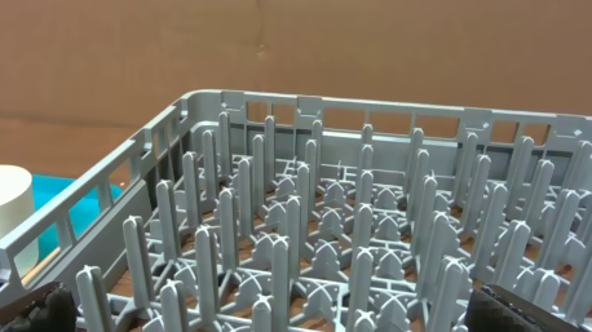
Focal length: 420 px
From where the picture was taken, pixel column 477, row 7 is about 518 mm away.
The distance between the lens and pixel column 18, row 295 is 236 mm.
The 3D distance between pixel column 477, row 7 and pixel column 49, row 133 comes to 639 mm.
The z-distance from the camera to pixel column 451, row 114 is 469 mm.
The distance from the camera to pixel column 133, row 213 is 365 mm.
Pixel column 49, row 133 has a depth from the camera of 637 mm.
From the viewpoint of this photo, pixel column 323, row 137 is 502 mm away.
